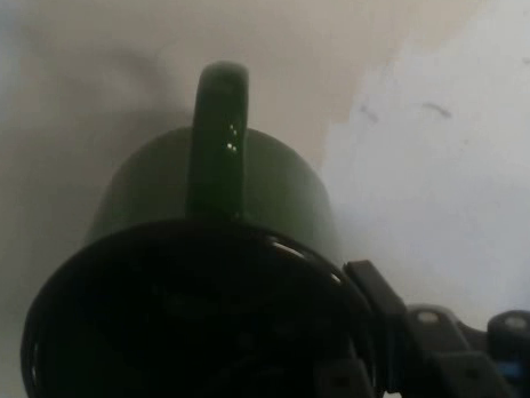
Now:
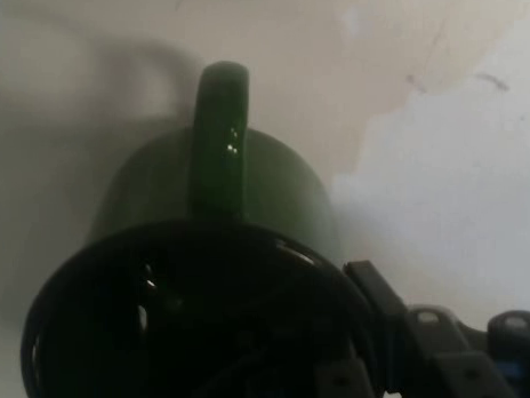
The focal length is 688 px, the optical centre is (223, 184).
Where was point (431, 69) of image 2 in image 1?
[381, 100]
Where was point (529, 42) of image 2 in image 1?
[466, 74]
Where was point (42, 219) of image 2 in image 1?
[46, 242]
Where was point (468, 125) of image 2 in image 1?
[418, 148]
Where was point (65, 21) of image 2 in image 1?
[62, 68]
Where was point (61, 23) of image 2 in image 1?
[58, 70]
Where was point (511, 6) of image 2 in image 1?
[447, 43]
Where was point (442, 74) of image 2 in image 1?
[391, 105]
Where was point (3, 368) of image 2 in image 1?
[14, 380]
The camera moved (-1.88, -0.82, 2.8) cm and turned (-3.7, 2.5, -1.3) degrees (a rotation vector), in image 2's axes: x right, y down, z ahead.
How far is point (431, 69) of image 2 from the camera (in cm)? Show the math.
Same point in image 1: (381, 100)
Lens distortion: small
Without the rotation = (381, 100) rotated by (3.7, -2.5, 1.3) degrees = (353, 59)
Parallax in x = 353 - 431 = -78 px
Pixels from centre = 353 - 223 = 130 px
Depth = (focal length * move right - pixels from centre * move ahead) / parallax = (688 * (-1.88) - 130 * 2.8) / (-78) = (-1293.44 - 364) / (-78) = -1657.44 / (-78) = 21.2 cm
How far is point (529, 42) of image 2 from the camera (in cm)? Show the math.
Same point in image 1: (466, 74)
Lens distortion: small
Without the rotation = (466, 74) rotated by (3.7, -2.5, 1.3) degrees = (438, 35)
Parallax in x = 438 - 529 = -91 px
Pixels from centre = 438 - 223 = 215 px
Depth = (focal length * move right - pixels from centre * move ahead) / parallax = (688 * (-1.88) - 215 * 2.8) / (-91) = (-1293.44 - 602) / (-91) = -1895.44 / (-91) = 20.8 cm
